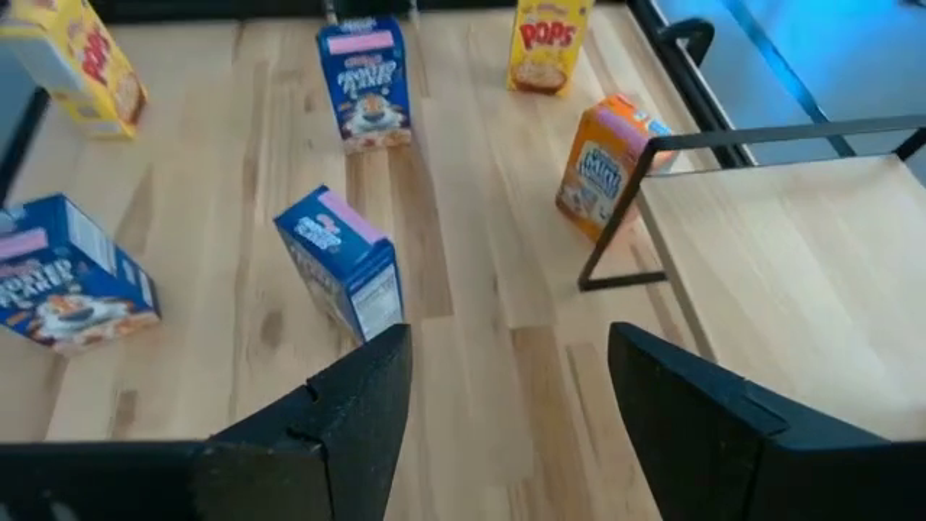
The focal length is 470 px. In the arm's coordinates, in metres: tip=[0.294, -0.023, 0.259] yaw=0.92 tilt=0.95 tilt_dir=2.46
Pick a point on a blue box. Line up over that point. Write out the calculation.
Blue box: at (362, 45)
Going straight down, the gripper lands at: (472, 500)
Gap right in the image ≈ -0.100 m
Gap up in the image ≈ 0.332 m
Image right, in the arm's axes = (cos(yaw), sin(yaw)) = (cos(0.92), sin(0.92)) = (0.606, 0.796)
Image up, in the arm's axes = (-sin(yaw), cos(yaw)) = (-0.796, 0.606)
Move = gap right × image right + gap up × image up = -0.100 × (0.606, 0.796) + 0.332 × (-0.796, 0.606) = (-0.325, 0.122) m
Target = tip + move = (0.294, -0.023) + (-0.325, 0.122) = (-0.031, 0.099) m
Distance to move = √((-0.325)² + 0.122²) = 0.347 m
Lined up already (within 0.02 m)? 0.347 ≥ 0.02, so no
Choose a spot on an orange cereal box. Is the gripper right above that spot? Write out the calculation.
Orange cereal box: at (618, 128)
Going straight down, the gripper lands at: (472, 500)
Gap right in the image ≈ 0.109 m
Gap up in the image ≈ 0.244 m
Image right, in the arm's axes = (cos(yaw), sin(yaw)) = (cos(0.92), sin(0.92)) = (0.606, 0.796)
Image up, in the arm's axes = (-sin(yaw), cos(yaw)) = (-0.796, 0.606)
Move = gap right × image right + gap up × image up = 0.109 × (0.606, 0.796) + 0.244 × (-0.796, 0.606) = (-0.128, 0.235) m
Target = tip + move = (0.294, -0.023) + (-0.128, 0.235) = (0.166, 0.212) m
Distance to move = √((-0.128)² + 0.235²) = 0.268 m
Lined up (within 0.02 m)? 0.268 ≥ 0.02, so no
